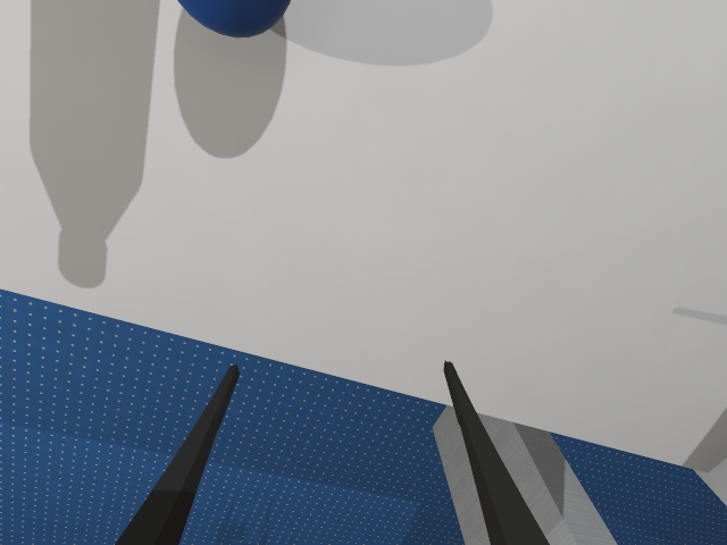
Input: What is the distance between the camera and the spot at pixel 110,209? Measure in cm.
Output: ~28.4 cm
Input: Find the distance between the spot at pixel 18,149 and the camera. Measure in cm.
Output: ~26.1 cm
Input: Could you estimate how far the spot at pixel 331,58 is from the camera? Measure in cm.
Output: ~24.9 cm
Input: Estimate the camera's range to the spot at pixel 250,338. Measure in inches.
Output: ~13.6 in
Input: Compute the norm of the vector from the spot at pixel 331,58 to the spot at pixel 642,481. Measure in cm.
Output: ~261.8 cm
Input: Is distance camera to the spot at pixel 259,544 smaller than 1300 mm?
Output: No
